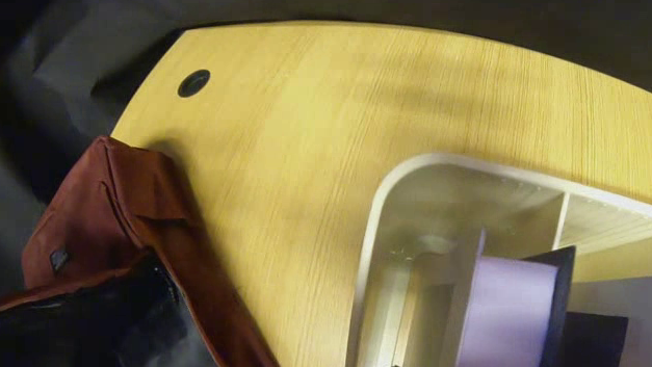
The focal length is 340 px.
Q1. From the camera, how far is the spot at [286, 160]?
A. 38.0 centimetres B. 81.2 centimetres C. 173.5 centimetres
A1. A

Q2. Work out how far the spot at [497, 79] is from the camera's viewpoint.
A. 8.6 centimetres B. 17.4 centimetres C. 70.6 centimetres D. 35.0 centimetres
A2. D

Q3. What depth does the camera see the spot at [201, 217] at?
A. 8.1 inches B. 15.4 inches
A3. B

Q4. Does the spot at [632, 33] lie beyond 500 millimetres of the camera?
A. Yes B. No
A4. B

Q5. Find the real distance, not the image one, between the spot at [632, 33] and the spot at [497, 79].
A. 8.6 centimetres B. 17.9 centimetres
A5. B

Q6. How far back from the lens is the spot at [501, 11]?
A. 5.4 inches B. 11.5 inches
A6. B

